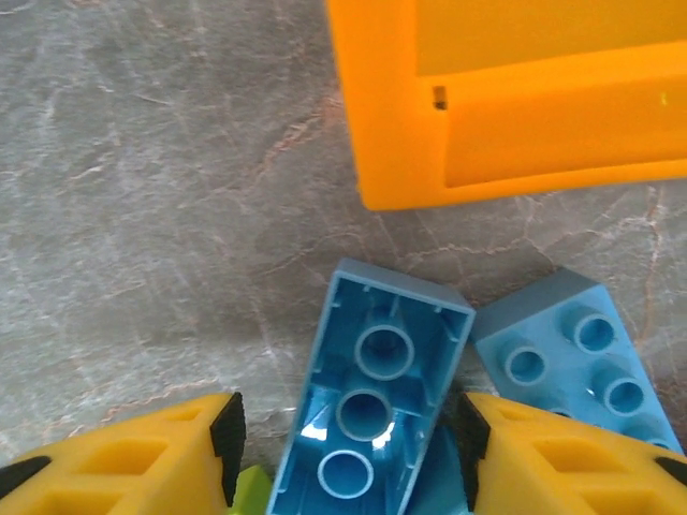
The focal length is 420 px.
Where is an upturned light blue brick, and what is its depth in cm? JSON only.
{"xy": [369, 413], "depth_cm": 10.4}
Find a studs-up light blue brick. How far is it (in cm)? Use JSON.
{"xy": [568, 353], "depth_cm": 9.4}
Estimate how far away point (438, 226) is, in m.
0.111
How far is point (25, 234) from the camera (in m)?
0.119
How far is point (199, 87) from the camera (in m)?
0.110
